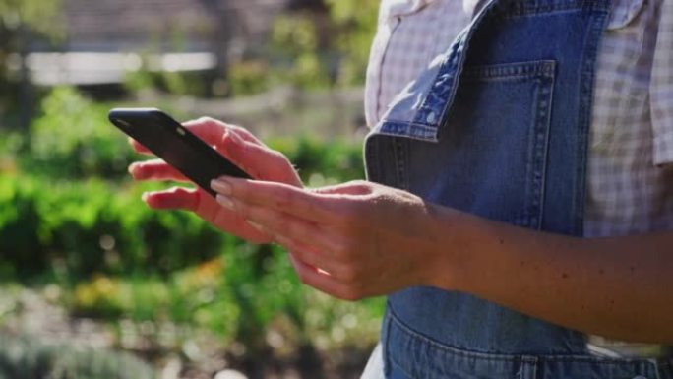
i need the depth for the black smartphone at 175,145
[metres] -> 1.33 metres
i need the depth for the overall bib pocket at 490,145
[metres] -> 1.33 metres
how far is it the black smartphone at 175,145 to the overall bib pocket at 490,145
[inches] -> 9 inches
